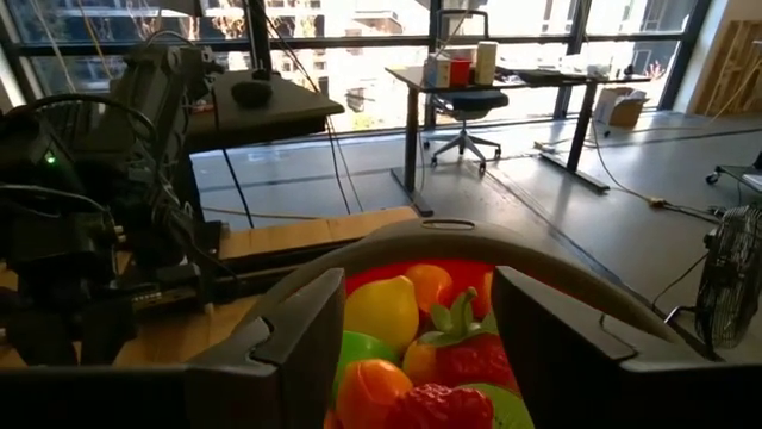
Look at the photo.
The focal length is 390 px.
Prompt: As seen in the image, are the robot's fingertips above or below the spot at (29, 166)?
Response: In the image, the robot's fingertips are below the spot at (29, 166).

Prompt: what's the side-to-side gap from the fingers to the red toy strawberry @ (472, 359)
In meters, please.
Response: 0.02m right or so.

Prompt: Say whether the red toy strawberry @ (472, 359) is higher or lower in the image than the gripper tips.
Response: The red toy strawberry @ (472, 359) is lower in the image.

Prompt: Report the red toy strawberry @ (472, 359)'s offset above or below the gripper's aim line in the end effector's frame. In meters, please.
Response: Move 0.05m down.

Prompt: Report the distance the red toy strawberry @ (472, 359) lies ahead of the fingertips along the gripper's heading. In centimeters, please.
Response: I'd say 3cm.

